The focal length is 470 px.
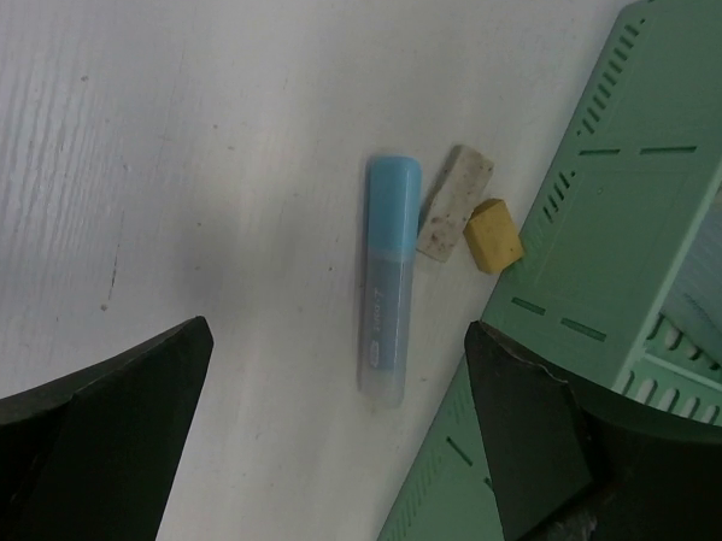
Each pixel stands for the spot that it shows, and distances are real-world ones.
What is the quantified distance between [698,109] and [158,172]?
0.710 feet

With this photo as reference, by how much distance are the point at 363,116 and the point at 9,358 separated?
180 millimetres

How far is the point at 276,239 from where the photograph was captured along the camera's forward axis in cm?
21.2

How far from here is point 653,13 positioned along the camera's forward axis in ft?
0.737

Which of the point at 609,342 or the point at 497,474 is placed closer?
the point at 497,474

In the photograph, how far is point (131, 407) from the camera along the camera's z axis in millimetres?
98

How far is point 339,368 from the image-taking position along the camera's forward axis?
23.5cm

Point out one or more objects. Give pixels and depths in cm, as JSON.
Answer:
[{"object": "beige eraser", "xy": [455, 218], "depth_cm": 22.6}, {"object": "small yellow eraser", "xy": [492, 235], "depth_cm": 23.4}, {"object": "blue highlighter", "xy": [386, 295], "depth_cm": 21.6}]

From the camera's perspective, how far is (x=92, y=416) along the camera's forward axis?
0.271 feet

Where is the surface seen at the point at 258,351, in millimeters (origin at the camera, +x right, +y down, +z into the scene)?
(-48, 38, 220)

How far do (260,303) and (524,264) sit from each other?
0.133 metres

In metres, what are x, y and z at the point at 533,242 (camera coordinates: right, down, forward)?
(0.088, -0.014, 0.242)

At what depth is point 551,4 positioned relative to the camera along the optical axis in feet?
0.761

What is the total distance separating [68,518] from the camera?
0.076m

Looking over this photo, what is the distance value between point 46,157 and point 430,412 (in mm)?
216

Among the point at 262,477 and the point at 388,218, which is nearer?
the point at 388,218

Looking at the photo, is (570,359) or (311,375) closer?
(570,359)

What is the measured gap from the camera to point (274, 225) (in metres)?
0.211
